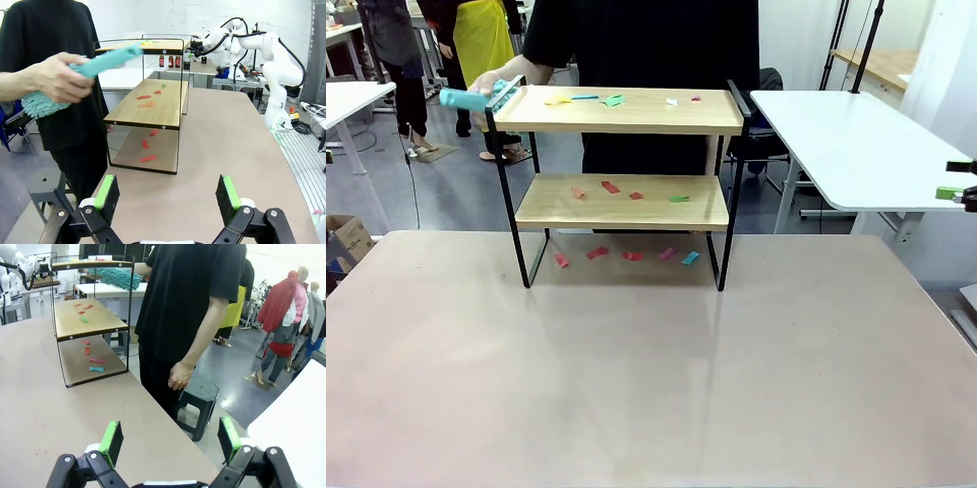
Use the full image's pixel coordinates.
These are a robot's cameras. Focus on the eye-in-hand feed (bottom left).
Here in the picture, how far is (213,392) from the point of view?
4.244ft

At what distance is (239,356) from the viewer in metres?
2.927

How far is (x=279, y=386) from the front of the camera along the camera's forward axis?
2307 mm

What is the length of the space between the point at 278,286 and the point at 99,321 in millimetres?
2166

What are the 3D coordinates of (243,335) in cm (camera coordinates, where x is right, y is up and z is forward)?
(184.4, 81.8, 385.8)

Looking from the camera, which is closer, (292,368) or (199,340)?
(199,340)

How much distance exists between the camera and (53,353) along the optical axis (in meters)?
0.635

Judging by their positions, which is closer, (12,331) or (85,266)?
(85,266)

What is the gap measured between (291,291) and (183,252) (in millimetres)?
1856

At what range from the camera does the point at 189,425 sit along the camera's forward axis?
4.800ft

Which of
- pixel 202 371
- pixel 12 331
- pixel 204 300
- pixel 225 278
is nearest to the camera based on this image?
pixel 225 278

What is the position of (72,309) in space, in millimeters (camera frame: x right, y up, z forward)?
(-339, 234, 603)

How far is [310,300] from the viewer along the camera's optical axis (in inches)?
79.86

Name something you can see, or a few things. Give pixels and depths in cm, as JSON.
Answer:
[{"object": "dark stool", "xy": [202, 394], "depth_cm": 125.0}, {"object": "shelf", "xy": [87, 319], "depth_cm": 51.7}]

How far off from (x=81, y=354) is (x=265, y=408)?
2.005 meters

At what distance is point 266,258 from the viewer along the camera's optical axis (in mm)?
4022

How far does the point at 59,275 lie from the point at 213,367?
18.536 ft

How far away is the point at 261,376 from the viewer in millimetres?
2261
